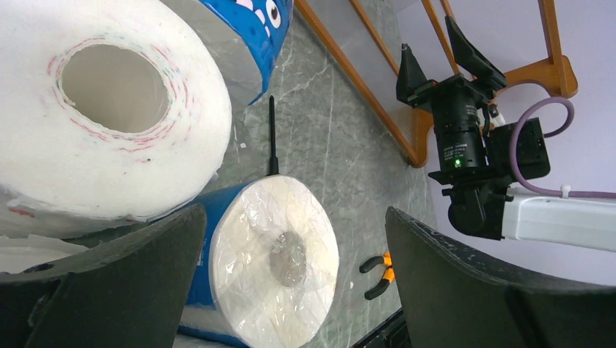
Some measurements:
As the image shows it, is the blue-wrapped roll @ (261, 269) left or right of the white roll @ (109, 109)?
right
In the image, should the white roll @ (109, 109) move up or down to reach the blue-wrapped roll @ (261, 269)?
down
